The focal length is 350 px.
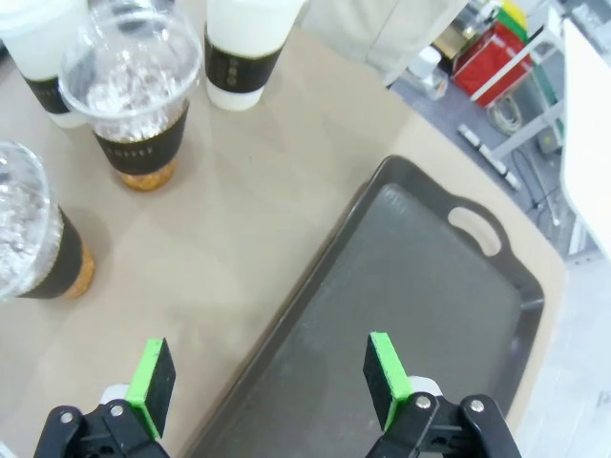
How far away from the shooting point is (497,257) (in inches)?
15.18

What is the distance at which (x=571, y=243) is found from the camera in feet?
6.215

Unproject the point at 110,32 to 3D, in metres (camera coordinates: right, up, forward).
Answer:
(-0.104, 0.109, 0.139)

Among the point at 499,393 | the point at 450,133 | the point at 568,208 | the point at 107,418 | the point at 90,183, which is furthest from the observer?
the point at 568,208

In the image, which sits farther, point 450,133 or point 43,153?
point 450,133

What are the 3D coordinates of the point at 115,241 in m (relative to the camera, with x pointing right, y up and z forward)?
(-0.172, -0.004, 0.279)

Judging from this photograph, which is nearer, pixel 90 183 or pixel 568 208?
pixel 90 183

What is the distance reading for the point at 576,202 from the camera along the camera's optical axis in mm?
528

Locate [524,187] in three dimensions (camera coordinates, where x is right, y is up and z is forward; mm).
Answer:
(1414, 324, 1905)

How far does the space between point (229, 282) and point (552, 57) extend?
130.94 inches

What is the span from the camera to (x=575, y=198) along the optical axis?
1.739 feet

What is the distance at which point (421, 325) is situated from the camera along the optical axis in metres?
0.341

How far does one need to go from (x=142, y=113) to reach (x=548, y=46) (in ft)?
10.653

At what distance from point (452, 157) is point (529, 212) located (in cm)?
188.3

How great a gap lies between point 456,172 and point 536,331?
233mm

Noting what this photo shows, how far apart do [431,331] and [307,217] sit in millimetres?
178

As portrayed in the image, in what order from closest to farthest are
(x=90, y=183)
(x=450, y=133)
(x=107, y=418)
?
(x=107, y=418)
(x=90, y=183)
(x=450, y=133)

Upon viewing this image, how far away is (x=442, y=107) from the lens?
6.179 ft

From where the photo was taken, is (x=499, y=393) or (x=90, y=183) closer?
(x=90, y=183)

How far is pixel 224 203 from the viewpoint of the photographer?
31.8 cm

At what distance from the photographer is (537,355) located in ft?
1.255

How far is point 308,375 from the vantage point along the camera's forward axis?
29.5 centimetres

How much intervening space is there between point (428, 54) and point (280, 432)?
2.039 meters
